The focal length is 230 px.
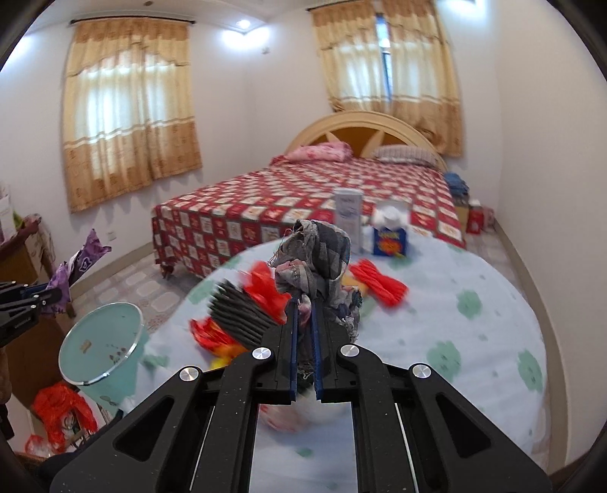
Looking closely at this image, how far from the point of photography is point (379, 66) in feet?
6.091

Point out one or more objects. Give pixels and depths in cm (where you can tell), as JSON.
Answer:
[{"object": "blurred ribbed cloth", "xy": [239, 315], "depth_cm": 19.3}, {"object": "purple wrapper", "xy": [76, 269]}, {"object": "teal bin", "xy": [101, 341]}, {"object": "bundled patchwork rag", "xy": [323, 258], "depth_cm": 12.2}, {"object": "desk", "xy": [455, 341], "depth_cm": 23.4}]

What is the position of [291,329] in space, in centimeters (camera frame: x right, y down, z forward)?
(-0.3, 3.2, 9.0)

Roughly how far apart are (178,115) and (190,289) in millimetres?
1851

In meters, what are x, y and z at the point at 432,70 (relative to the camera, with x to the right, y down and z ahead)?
(1.350, -1.823, 1.579)

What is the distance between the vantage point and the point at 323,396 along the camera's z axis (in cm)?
6.1

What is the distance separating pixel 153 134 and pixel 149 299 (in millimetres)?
1555

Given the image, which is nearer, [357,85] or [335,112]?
[357,85]

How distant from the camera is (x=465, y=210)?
1762 millimetres

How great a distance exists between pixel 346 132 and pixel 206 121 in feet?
5.344

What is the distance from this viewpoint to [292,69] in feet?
7.632

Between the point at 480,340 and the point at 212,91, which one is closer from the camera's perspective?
the point at 480,340

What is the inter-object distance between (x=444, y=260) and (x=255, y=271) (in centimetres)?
36.4

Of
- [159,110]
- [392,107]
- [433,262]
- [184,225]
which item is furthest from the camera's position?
[392,107]

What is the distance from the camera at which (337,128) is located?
239.9 cm

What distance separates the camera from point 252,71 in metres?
2.553

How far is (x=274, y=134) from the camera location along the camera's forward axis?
9.283 ft

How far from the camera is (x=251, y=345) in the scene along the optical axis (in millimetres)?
181
